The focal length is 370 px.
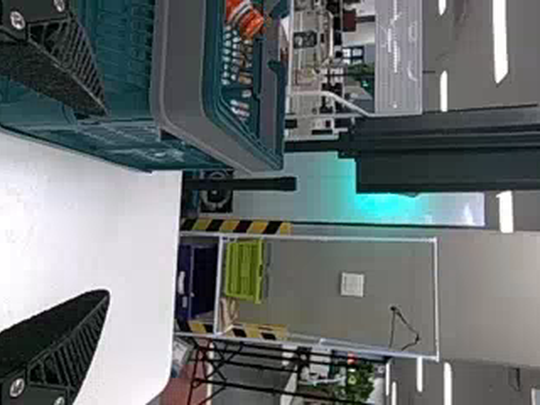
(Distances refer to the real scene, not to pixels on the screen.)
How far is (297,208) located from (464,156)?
3.528ft

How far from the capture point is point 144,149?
47.2 centimetres

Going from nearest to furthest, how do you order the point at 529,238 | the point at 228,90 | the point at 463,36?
the point at 228,90 → the point at 529,238 → the point at 463,36

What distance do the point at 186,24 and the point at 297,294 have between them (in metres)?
2.039

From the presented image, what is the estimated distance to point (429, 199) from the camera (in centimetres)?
217.3

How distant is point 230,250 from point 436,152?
43.82 inches

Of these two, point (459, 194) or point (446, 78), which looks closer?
point (459, 194)

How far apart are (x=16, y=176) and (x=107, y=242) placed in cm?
17.5

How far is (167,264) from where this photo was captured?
0.700 metres

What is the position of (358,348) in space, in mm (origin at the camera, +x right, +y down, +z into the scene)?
(433, 720, 1827)

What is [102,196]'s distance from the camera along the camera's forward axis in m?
0.525

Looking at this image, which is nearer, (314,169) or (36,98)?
(36,98)

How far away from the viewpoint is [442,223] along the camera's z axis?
7.036 feet

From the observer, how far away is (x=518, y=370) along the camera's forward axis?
9.102 ft

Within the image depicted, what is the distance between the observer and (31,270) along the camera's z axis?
41.1 centimetres

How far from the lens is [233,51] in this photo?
0.632 meters

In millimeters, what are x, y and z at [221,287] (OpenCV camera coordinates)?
(-267, 467, 1999)

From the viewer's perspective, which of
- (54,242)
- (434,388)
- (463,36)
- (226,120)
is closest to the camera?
(226,120)

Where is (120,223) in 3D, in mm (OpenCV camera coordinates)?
(-237, 33, 568)

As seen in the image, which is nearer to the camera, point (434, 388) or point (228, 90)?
point (228, 90)

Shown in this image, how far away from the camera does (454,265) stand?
2.021 meters

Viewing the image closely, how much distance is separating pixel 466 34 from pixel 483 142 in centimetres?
436.4

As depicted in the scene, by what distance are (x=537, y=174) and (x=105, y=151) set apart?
155.5 cm
